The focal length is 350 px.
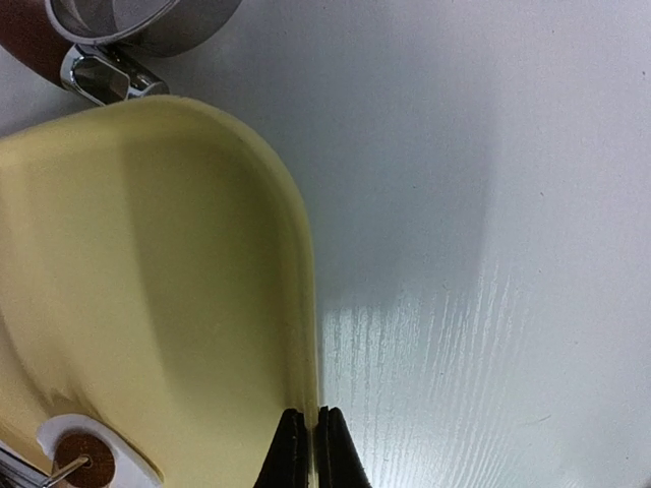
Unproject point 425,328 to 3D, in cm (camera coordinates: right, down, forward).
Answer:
(4.0, 3.2, 12.5)

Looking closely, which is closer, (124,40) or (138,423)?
(124,40)

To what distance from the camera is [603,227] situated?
0.106 metres

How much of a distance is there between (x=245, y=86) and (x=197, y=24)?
26 mm

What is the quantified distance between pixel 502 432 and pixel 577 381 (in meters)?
0.045

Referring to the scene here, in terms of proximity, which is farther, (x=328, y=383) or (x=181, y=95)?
(x=328, y=383)

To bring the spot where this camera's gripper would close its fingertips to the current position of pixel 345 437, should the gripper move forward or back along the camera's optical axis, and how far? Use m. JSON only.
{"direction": "back", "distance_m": 0.018}

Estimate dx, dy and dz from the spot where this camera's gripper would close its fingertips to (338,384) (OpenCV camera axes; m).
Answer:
(0.006, 0.006, 0.042)

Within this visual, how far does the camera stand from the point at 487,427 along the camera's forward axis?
139 mm

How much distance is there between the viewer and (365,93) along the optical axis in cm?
10.2

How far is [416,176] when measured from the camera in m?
0.109

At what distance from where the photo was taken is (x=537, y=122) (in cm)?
9.9

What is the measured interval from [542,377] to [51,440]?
0.232m

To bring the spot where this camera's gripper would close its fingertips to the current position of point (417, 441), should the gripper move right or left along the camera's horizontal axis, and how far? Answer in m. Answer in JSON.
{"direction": "right", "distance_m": 0.045}

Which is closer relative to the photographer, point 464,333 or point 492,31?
point 492,31

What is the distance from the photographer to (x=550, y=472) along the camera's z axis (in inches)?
5.96

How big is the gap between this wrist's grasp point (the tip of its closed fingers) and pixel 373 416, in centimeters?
5.6

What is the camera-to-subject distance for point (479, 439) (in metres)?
0.142

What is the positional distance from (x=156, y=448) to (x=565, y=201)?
198 millimetres

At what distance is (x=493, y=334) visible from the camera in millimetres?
124

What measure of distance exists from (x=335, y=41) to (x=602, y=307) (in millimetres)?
151

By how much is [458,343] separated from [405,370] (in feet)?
0.078

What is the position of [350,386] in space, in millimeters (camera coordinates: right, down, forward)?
(13, 58, 135)

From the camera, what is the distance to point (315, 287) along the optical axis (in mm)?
123

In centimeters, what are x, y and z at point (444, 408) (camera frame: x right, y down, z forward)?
(5.5, 7.2, 13.6)

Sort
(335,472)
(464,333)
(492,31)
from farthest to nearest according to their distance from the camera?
(464,333)
(492,31)
(335,472)

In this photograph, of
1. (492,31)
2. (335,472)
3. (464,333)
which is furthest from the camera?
(464,333)
